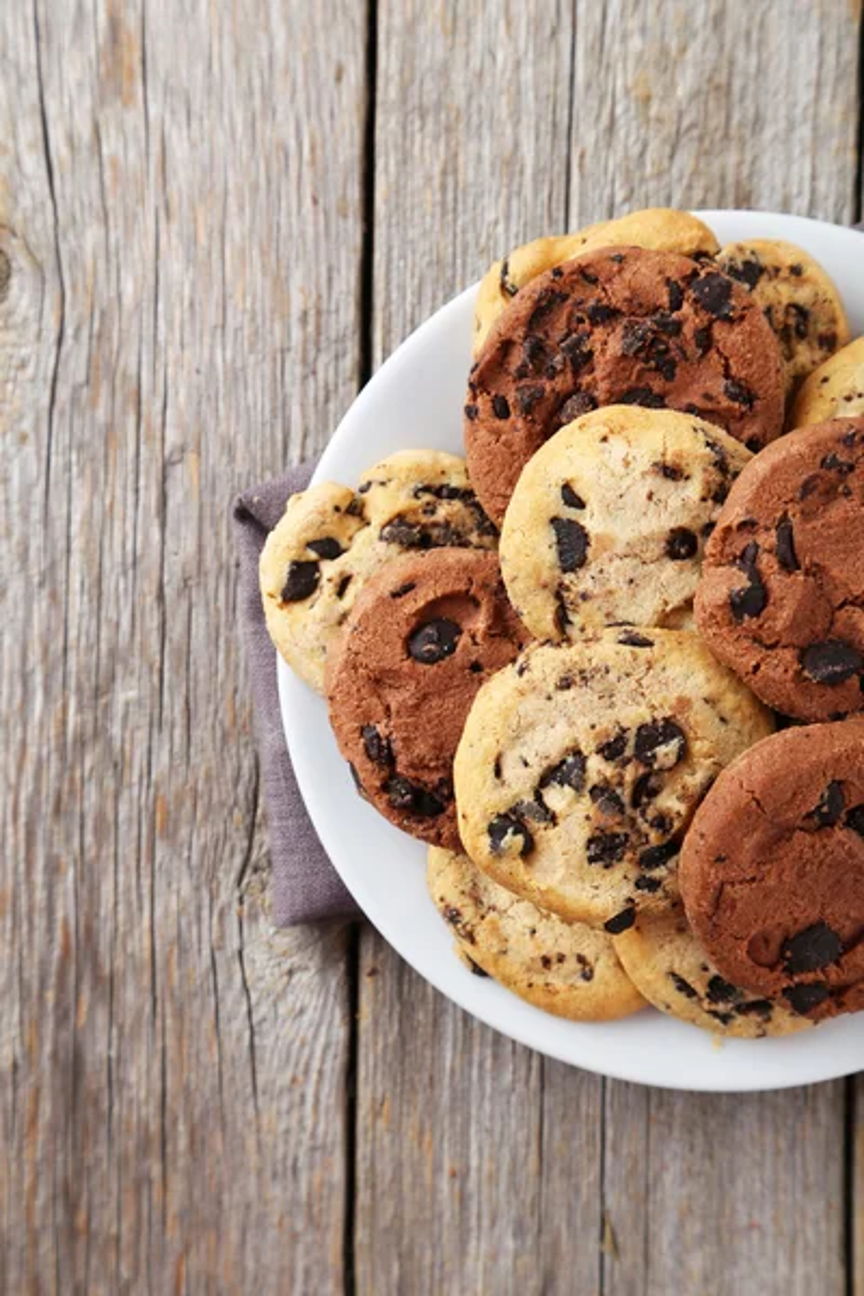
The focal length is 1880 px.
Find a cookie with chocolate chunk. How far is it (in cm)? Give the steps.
Position in the image: (618, 359)
Edges: (467, 398), (765, 320)
Span in pixels = √((765 − 467)² + (398 − 320)²) = 308 px
Physical span ≈ 6.6 cm
Depth = focal length × physical span / span in pixels = 1880 × 6.6 / 308 = 40.3 cm
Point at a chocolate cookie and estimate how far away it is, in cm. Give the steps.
Position in the image: (597, 767)
Edges: (497, 880), (703, 644)
Span in pixels = √((703 − 497)² + (880 − 644)²) = 313 px
Physical span ≈ 6.4 cm
Depth = focal length × physical span / span in pixels = 1880 × 6.4 / 313 = 38.4 cm
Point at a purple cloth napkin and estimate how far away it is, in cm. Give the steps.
Position in the image: (281, 789)
Edges: (255, 487), (303, 919)
Span in pixels = √((303 − 255)² + (919 − 487)²) = 435 px
Physical span ≈ 11.4 cm
Depth = focal length × physical span / span in pixels = 1880 × 11.4 / 435 = 49.3 cm
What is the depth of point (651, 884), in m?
0.391
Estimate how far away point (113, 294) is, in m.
0.515
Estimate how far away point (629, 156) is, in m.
0.500
